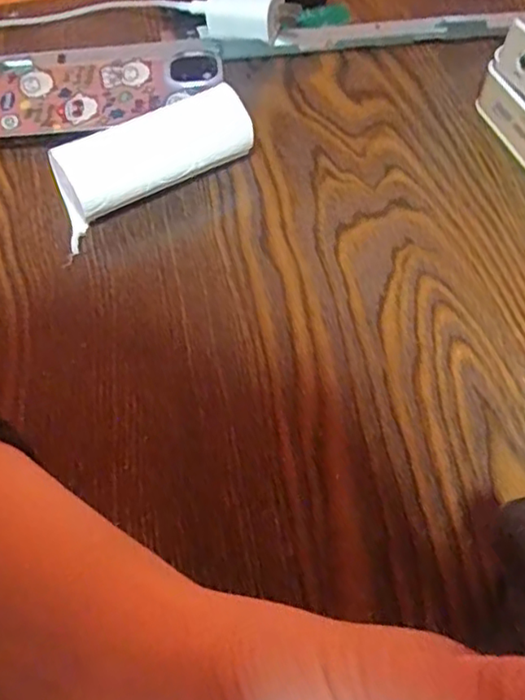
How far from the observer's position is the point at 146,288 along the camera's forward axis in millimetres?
308

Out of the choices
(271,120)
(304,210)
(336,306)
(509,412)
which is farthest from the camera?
(271,120)

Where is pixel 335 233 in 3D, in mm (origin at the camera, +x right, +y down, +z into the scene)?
(38, -61, 327)

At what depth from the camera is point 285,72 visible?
398 mm

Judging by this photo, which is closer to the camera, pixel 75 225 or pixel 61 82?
pixel 75 225

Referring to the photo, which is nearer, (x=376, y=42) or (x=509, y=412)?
(x=509, y=412)

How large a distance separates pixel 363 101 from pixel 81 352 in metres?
0.232

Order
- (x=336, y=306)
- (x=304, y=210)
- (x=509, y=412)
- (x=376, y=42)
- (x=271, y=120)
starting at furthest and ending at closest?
(x=376, y=42), (x=271, y=120), (x=304, y=210), (x=336, y=306), (x=509, y=412)

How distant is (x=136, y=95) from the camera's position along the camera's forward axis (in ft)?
1.215

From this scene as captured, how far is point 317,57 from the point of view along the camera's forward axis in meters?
0.408

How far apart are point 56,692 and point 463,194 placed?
306 millimetres

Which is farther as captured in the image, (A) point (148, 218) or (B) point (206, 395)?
(A) point (148, 218)

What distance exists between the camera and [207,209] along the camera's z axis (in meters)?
0.340

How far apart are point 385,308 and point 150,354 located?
0.114 m

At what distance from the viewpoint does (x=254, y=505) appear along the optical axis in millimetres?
244

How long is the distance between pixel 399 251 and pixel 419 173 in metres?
0.060

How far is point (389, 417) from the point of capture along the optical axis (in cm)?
26.9

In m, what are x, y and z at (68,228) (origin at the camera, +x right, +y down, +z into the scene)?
(-0.101, -0.063, 0.321)

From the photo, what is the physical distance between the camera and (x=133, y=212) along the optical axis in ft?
1.117

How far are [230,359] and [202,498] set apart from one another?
0.225 ft

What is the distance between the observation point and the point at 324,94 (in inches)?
15.13

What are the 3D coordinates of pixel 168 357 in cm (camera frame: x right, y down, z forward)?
(-4.3, 0.4, 28.5)

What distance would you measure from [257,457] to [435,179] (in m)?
0.194
